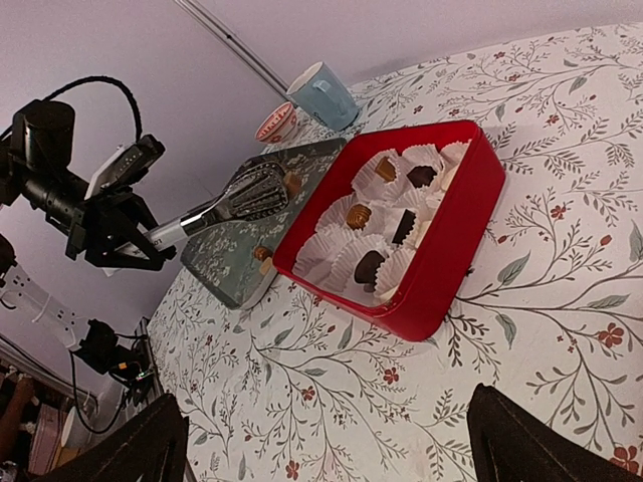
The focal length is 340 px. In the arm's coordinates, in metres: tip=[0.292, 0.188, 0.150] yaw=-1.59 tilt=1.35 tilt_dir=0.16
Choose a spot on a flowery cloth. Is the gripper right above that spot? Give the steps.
Flowery cloth: pixel (293, 391)
Going straight down, the gripper lands at: (479, 455)
Error right in the image ≈ -0.161 m
Error up in the image ≈ 0.098 m
Image right, in the arm's axes = (cos(yaw), sin(yaw)) = (cos(-1.59), sin(-1.59)) = (-0.019, -1.000)
Image up, in the arm's axes = (-sin(yaw), cos(yaw)) = (1.000, -0.019)
Move = error right × image right + error up × image up = -0.161 × (-0.019, -1.000) + 0.098 × (1.000, -0.019) = (0.101, 0.159) m
Target = tip + move = (0.292, 0.188) + (0.101, 0.159) = (0.393, 0.347) m
Length of the move = √(0.101² + 0.159²) = 0.188 m
Lined up (within 0.02 m)? 0.188 ≥ 0.02, so no
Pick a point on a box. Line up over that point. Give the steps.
Box: pixel (414, 313)
Going straight down, the gripper lands at: (479, 455)
Error right in the image ≈ -0.010 m
Error up in the image ≈ 0.099 m
Image right, in the arm's axes = (cos(yaw), sin(yaw)) = (cos(-1.59), sin(-1.59)) = (-0.019, -1.000)
Image up, in the arm's axes = (-sin(yaw), cos(yaw)) = (1.000, -0.019)
Move = error right × image right + error up × image up = -0.010 × (-0.019, -1.000) + 0.099 × (1.000, -0.019) = (0.099, 0.008) m
Target = tip + move = (0.292, 0.188) + (0.099, 0.008) = (0.391, 0.196) m
Length of the move = √(0.099² + 0.008²) = 0.099 m
Lined up before moving (within 0.02 m)? 0.099 ≥ 0.02, so no
